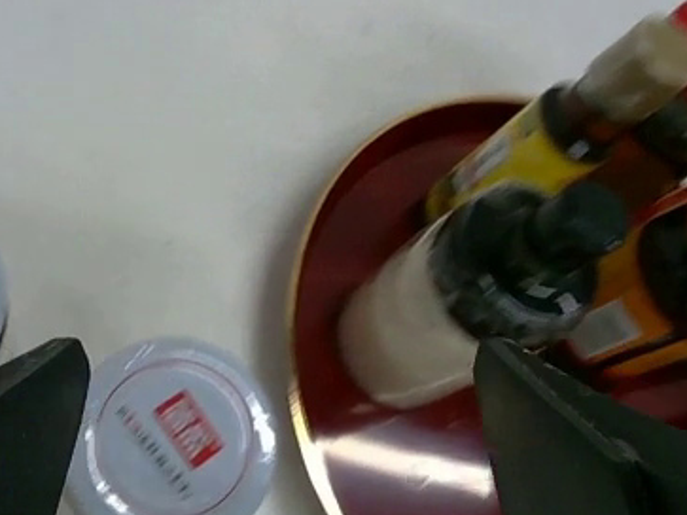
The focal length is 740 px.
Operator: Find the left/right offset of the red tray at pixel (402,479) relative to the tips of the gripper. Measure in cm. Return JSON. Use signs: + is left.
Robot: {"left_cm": -4.9}
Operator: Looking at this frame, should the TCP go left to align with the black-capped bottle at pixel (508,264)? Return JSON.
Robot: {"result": false}
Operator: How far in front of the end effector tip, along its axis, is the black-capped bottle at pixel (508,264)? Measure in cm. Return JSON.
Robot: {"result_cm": 7.3}
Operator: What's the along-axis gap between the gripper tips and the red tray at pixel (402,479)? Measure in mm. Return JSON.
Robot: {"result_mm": 54}
